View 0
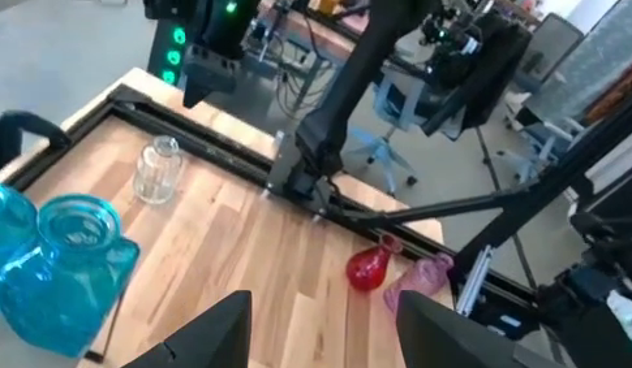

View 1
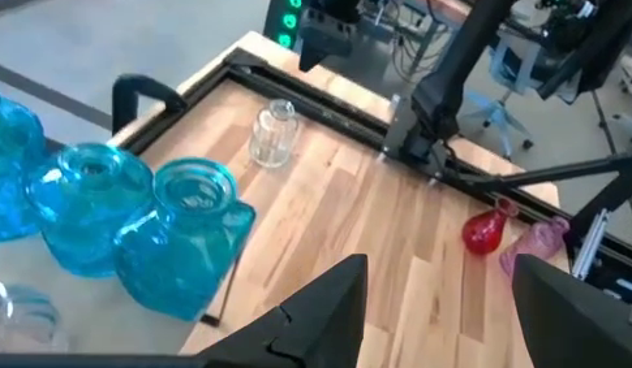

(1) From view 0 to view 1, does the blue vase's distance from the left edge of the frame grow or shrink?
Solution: grow
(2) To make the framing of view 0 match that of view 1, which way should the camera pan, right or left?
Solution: left
